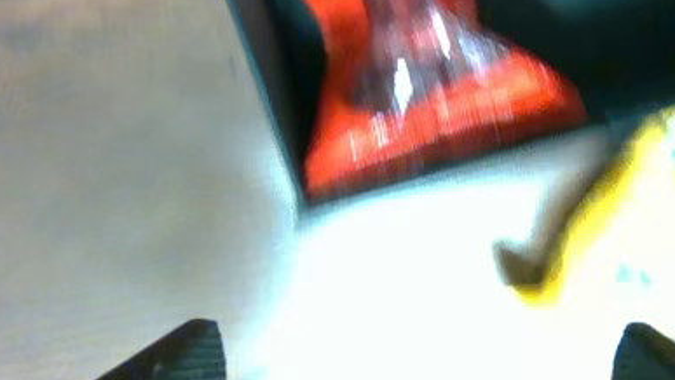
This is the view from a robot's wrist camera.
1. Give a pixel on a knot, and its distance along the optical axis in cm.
I can't tell, because I don't see any knot.
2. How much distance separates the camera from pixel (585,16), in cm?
The distance between the lens and pixel (585,16) is 24.9 centimetres.
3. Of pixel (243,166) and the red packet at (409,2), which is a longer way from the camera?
Between the red packet at (409,2) and pixel (243,166), the one that lies farther from the camera is pixel (243,166).
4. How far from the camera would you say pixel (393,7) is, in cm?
As far as I can tell, pixel (393,7) is 21.0 centimetres from the camera.
